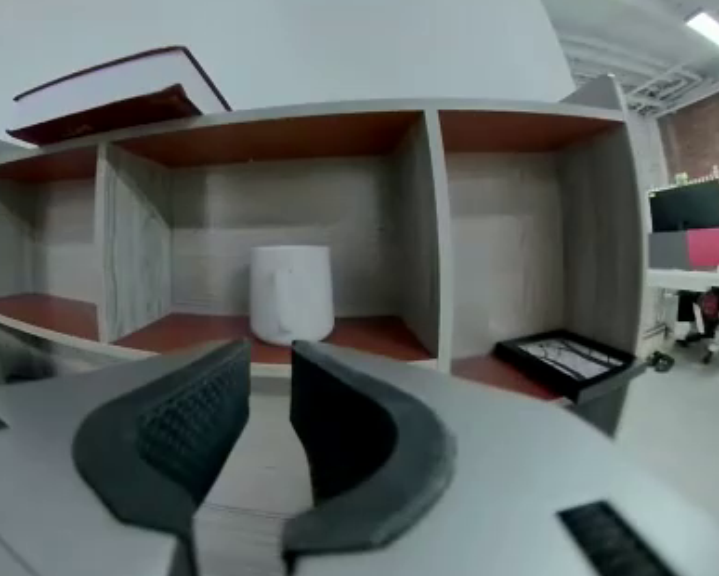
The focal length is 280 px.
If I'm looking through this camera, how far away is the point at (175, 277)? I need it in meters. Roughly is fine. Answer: roughly 0.33 meters
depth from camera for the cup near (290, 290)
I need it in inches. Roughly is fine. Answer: roughly 9 inches
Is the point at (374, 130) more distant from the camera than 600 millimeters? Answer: no
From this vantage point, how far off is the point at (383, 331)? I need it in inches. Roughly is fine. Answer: roughly 12 inches
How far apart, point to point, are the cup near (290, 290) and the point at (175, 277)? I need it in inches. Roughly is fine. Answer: roughly 8 inches
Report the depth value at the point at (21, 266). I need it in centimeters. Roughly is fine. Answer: roughly 26 centimeters
